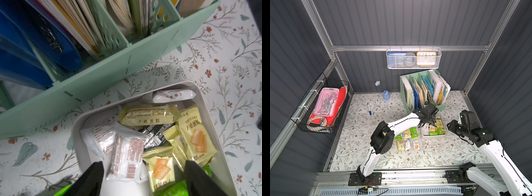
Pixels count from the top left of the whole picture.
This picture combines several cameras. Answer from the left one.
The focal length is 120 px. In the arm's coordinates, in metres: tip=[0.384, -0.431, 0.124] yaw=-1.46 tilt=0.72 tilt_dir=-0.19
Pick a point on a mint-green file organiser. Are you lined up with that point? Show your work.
Mint-green file organiser: at (101, 73)
Spot straight below the gripper: (128, 149)
Offset right in the image ~ -0.039 m
Offset up in the image ~ 0.086 m
Image right, in the arm's axes = (cos(yaw), sin(yaw)) = (cos(-1.46), sin(-1.46)) = (0.111, -0.994)
Image up, in the arm's axes = (-sin(yaw), cos(yaw)) = (0.994, 0.111)
Move = offset right * image right + offset up * image up = -0.039 * (0.111, -0.994) + 0.086 * (0.994, 0.111) = (0.081, 0.048) m
New position = tip + move = (0.384, -0.431) + (0.081, 0.048) = (0.465, -0.383) m
Length of the move = sqrt(0.081**2 + 0.048**2) = 0.094 m
Lined up (within 0.02 m)? 0.094 >= 0.02, so no
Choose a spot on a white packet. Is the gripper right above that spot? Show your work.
White packet: at (127, 159)
Spot straight below the gripper: (128, 149)
Offset right in the image ~ -0.001 m
Offset up in the image ~ -0.013 m
Image right, in the arm's axes = (cos(yaw), sin(yaw)) = (cos(-1.46), sin(-1.46)) = (0.111, -0.994)
Image up, in the arm's axes = (-sin(yaw), cos(yaw)) = (0.994, 0.111)
Move = offset right * image right + offset up * image up = -0.001 * (0.111, -0.994) + (-0.013) * (0.994, 0.111) = (-0.013, 0.000) m
New position = tip + move = (0.384, -0.431) + (-0.013, 0.000) = (0.371, -0.431) m
Length of the move = sqrt((-0.013)**2 + 0.000**2) = 0.013 m
Lined up (within 0.02 m)? 0.013 < 0.02, so yes
